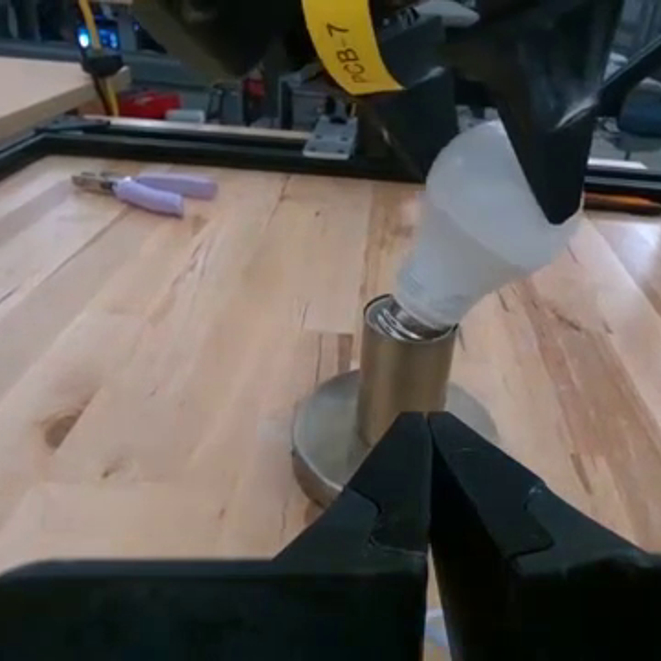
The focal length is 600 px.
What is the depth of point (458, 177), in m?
0.206
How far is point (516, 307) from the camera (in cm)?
43.0
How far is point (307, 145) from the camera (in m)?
0.671
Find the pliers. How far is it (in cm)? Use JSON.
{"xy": [151, 191], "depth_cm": 53.0}
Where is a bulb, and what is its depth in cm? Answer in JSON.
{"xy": [487, 237], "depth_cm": 20.5}
